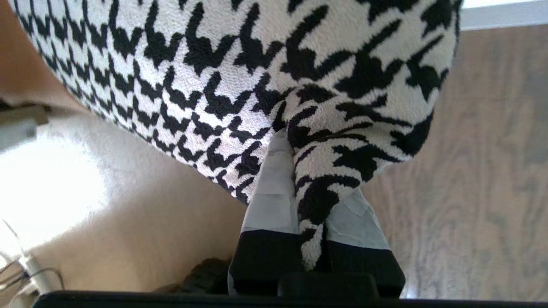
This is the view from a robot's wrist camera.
What's the depth of the spot at (532, 179) in this frame? Round it.
Answer: 0.27 meters.
What is the direct line distance between the spot at (486, 87) and the spot at (495, 136)? Round it.
Answer: 0.05 meters.
Tell me how far into the scene the spot at (495, 136) sits, measured from the camera. Round it.
Answer: 0.27 meters.
